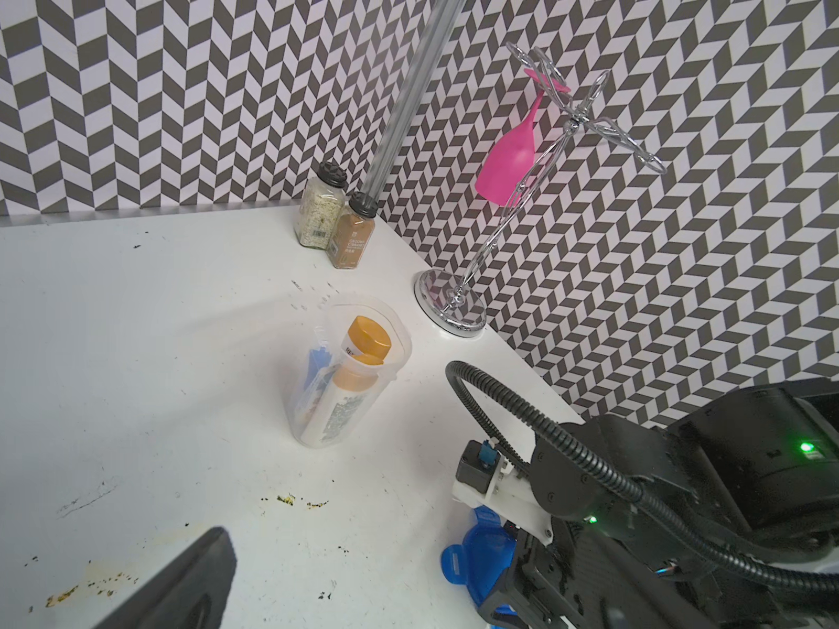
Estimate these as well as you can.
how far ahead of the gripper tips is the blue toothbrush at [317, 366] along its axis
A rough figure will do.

roughly 0.20 metres

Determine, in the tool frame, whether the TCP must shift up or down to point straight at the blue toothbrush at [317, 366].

down

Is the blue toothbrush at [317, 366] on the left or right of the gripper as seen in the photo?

left

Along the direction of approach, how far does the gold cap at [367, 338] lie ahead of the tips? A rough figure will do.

roughly 0.21 metres

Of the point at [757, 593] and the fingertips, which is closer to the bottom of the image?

the point at [757, 593]

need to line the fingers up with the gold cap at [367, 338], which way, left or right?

left

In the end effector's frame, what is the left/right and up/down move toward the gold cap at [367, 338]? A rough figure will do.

0.02 metres to the left and 0.05 metres down

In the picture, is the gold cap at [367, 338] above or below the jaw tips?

above

